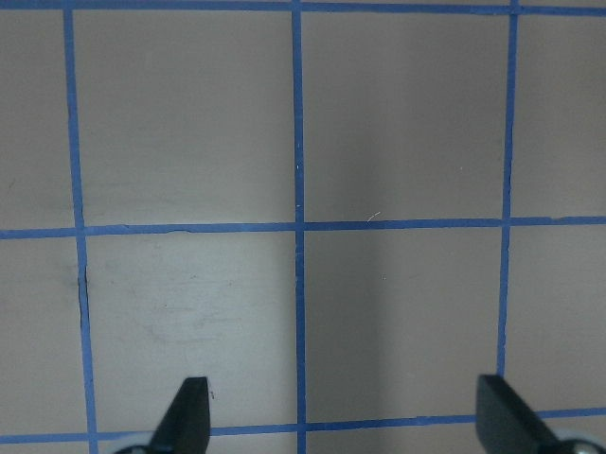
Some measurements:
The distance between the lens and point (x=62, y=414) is 49.9 centimetres.
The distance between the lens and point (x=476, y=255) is 51.3 centimetres.
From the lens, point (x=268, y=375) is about 51.0 centimetres away.
